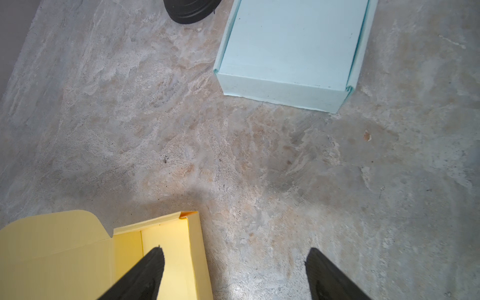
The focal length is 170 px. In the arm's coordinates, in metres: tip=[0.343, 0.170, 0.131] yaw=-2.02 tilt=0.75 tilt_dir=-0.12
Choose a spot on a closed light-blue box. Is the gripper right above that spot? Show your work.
Closed light-blue box: at (293, 46)
Where the gripper would land: (257, 229)
Gap right in the picture ≈ 0.054 m
Gap up in the picture ≈ 0.186 m
Picture right, in the arm's axes = (cos(yaw), sin(yaw)) = (cos(-2.02), sin(-2.02)) = (-0.434, -0.901)
Picture up, in the arm's axes = (-sin(yaw), cos(yaw)) = (0.901, -0.434)
Move = gap right · picture right + gap up · picture up = 0.054 · (-0.434, -0.901) + 0.186 · (0.901, -0.434) = (0.144, -0.129) m
New position = tip + move = (0.343, 0.170) + (0.144, -0.129) = (0.487, 0.041) m
Length of the move = √(0.144² + (-0.129)²) = 0.193 m
Lined up (within 0.02 m)? 0.193 ≥ 0.02, so no
